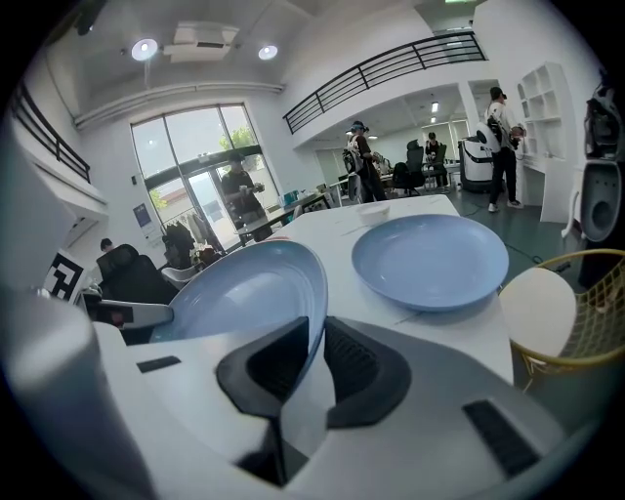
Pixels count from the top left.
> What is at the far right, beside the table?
It is a chair with a yellow mesh frame and a pale seat.
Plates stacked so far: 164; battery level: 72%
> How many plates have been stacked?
164 plates
> the spot at pixel column 215, row 153 further from lens than the spot at pixel column 269, row 149
(Y/N)
N
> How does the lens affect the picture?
It gives a wide fisheye view with curved lines and dark corners.
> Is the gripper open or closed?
The gripper is nearly closed, with its black fingertips close together.
> From the camera's point of view, is the spot at pixel column 431, row 260 or the spot at pixel column 263, row 172 farther away?
spot at pixel column 263, row 172
